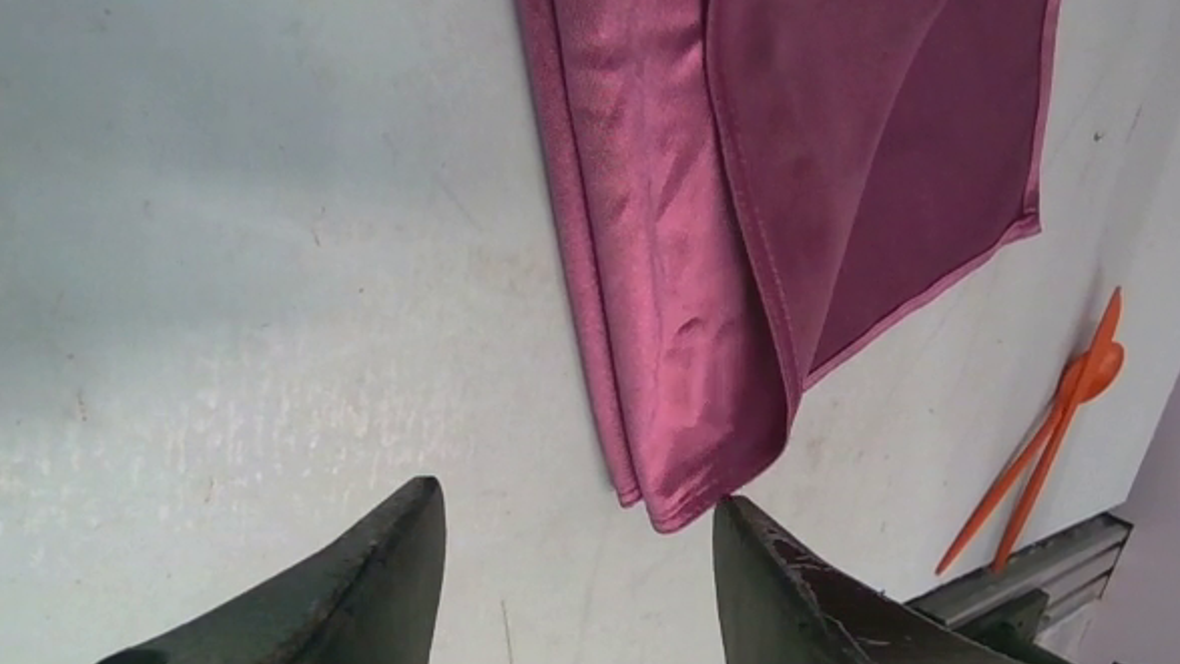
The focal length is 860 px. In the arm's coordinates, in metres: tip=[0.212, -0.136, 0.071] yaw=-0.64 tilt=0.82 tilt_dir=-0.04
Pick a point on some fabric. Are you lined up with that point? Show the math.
Fabric: pixel (791, 73)
Where the gripper would land if lowered straight down: (385, 391)
Offset right in the picture ~ 0.134 m
Offset up in the picture ~ 0.059 m
Picture right, in the arm's axes = (cos(yaw), sin(yaw)) = (cos(-0.64), sin(-0.64)) = (0.802, -0.597)
Picture up, in the arm's axes = (-sin(yaw), cos(yaw)) = (0.597, 0.802)
Move = offset right * picture right + offset up * picture up = 0.134 * (0.802, -0.597) + 0.059 * (0.597, 0.802) = (0.143, -0.033) m
Goal = tip + move = (0.212, -0.136) + (0.143, -0.033) = (0.355, -0.169) m
Length of the move = sqrt(0.143**2 + (-0.033)**2) = 0.147 m
Lined up (within 0.02 m)? 0.147 >= 0.02, so no
